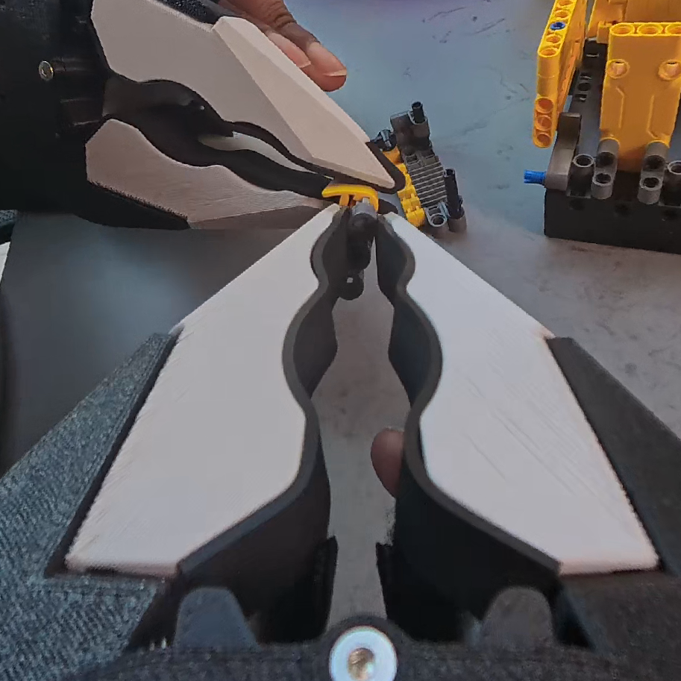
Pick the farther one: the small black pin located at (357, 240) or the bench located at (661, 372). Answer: The bench.
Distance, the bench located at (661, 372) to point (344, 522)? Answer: ~11.7 centimeters.
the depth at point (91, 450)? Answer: ~7.9 centimeters.
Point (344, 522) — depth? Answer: ~20.3 centimeters.
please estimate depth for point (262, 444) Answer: ~7.9 centimeters.
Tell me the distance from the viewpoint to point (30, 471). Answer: ~7.7 centimeters.
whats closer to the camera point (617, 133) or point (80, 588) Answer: Point (80, 588).
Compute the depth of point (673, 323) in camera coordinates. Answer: ~20.8 centimeters.
